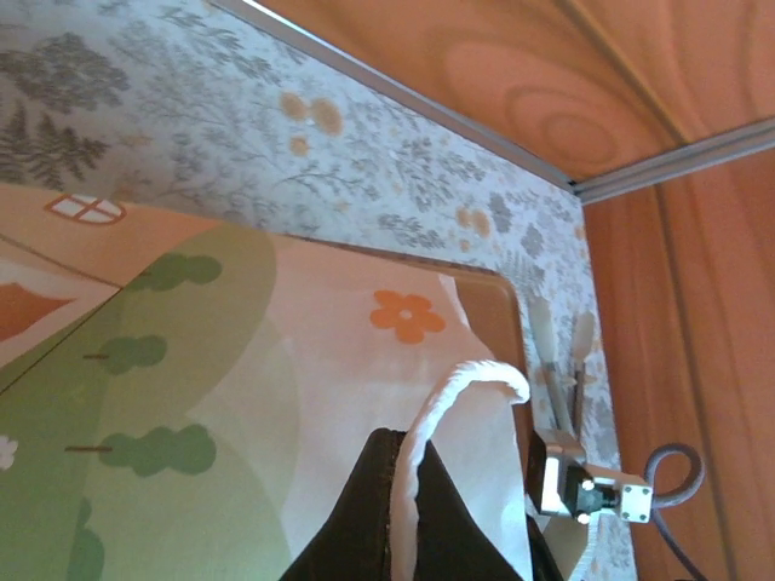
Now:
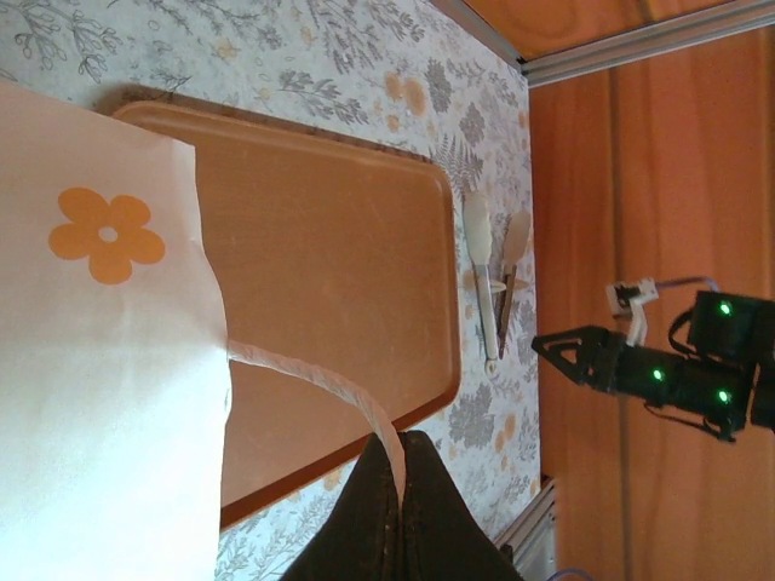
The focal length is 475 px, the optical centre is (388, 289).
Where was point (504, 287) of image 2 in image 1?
[575, 382]
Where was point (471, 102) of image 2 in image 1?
[529, 222]
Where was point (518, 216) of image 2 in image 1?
[583, 317]
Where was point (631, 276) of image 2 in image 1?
[704, 368]
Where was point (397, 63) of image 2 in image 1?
[465, 199]
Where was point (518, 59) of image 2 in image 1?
[569, 182]
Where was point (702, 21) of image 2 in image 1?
[733, 140]
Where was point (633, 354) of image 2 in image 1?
moved
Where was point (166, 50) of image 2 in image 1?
[305, 210]
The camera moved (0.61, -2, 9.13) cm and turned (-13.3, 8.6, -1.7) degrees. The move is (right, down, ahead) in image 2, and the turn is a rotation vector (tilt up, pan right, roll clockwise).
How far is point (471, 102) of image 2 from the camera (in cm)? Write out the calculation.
Same point in image 1: (529, 222)
Lens distortion: small
Without the rotation = (529, 222) rotated by (13.3, -8.6, 1.7) degrees = (464, 111)
Shift in y = 111 - 102 = 9 px, too small to triangulate
Estimated depth ≈ 62.0 cm
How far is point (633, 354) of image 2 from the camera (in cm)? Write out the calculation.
Same point in image 1: it moved, so can't triangulate
Estimated depth ≈ 49.1 cm
